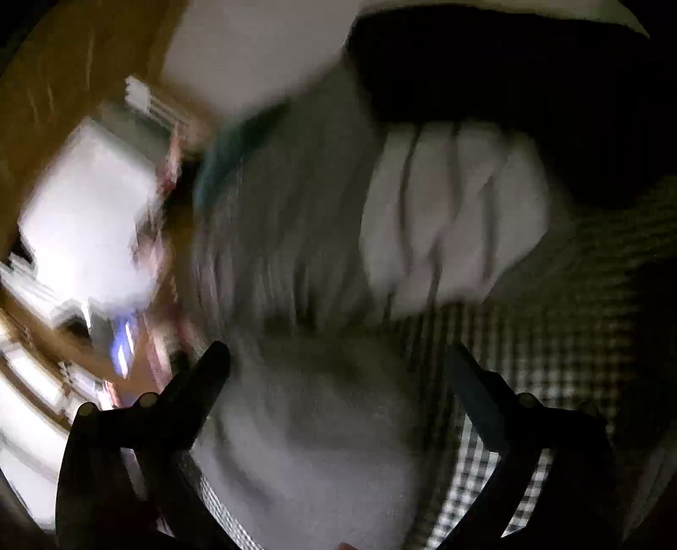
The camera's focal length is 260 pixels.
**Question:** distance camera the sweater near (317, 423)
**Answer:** Roughly 30.4 cm.

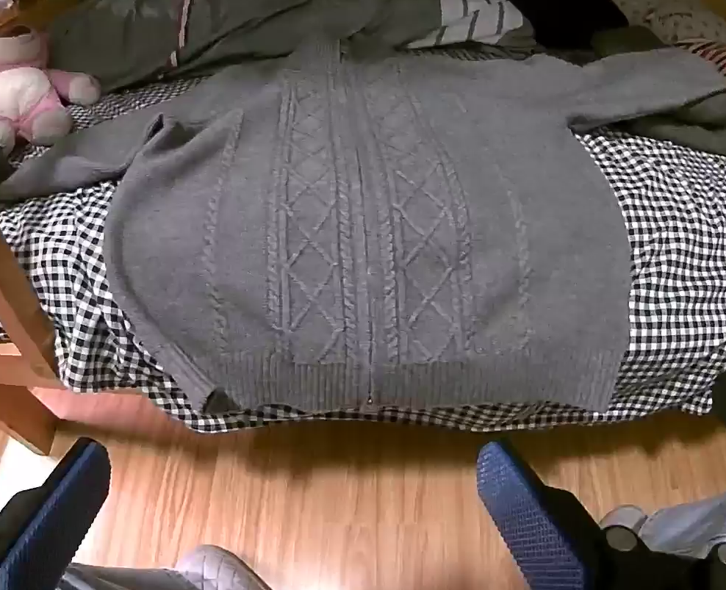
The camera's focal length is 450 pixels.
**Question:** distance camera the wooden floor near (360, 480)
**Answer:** Roughly 72.2 cm.

